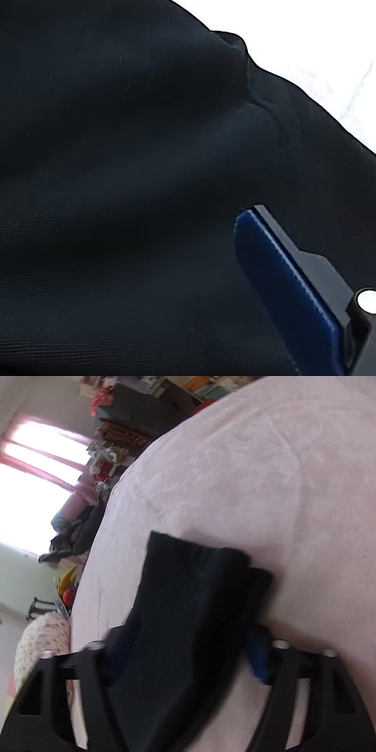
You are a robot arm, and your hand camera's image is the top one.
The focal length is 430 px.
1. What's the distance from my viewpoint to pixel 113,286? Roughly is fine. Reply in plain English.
Looking through the camera, pixel 113,286 is about 136 mm away.
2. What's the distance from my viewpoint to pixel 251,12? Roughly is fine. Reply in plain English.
Looking through the camera, pixel 251,12 is about 392 mm away.
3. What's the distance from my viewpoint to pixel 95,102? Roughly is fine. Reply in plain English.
Looking through the camera, pixel 95,102 is about 168 mm away.
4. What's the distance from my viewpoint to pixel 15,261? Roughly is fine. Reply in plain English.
Looking through the camera, pixel 15,261 is about 116 mm away.
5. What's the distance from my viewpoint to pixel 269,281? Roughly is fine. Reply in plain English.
Looking through the camera, pixel 269,281 is about 103 mm away.
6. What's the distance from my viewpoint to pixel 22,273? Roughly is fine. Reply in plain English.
Looking through the camera, pixel 22,273 is about 116 mm away.
